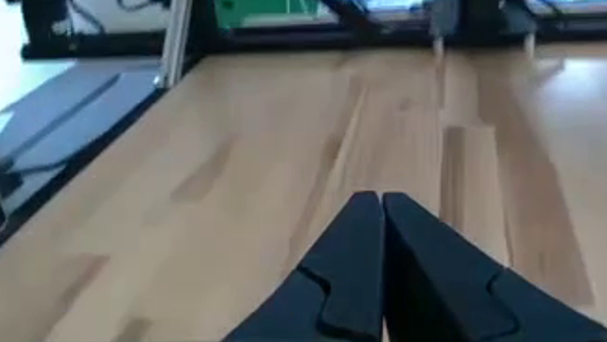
I want to know how far the point at (x=120, y=292) is from the point at (x=189, y=157).
1) 34 centimeters
2) 9 centimeters
3) 18 centimeters
4) 65 centimeters
=> 3
Next, the distance between the point at (x=249, y=114) and the point at (x=494, y=75).
1) 26 centimeters
2) 52 centimeters
=> 1
How far off is the point at (x=249, y=114) from whoever took this picture?
1) 652 centimeters
2) 135 centimeters
3) 297 centimeters
4) 61 centimeters
=> 4
The point at (x=238, y=107) is how far from the camera?
1) 32 centimeters
2) 8 centimeters
3) 16 centimeters
4) 63 centimeters
=> 4
Given the point at (x=494, y=75) and the point at (x=288, y=255), return the one closer to the camera.
1) the point at (x=494, y=75)
2) the point at (x=288, y=255)
=> 2
